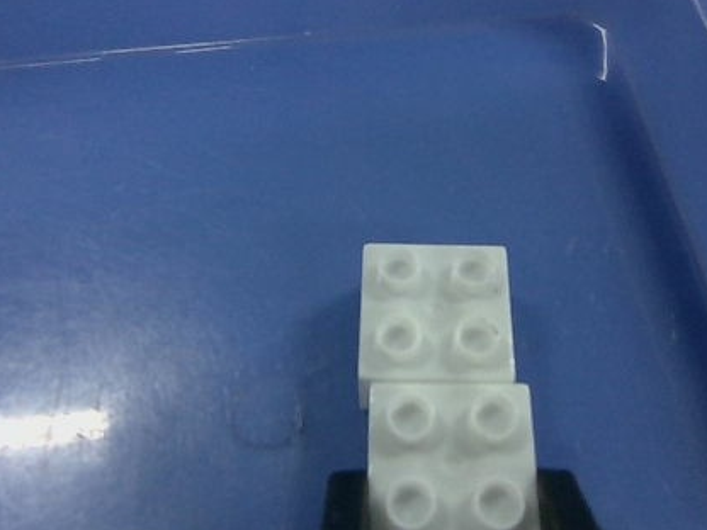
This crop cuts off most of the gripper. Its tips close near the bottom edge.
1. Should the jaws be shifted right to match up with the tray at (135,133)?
no
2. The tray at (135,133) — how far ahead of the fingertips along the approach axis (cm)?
6.6 cm
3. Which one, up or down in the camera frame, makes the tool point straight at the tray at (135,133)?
up
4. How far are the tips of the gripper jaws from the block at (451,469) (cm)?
2.0 cm
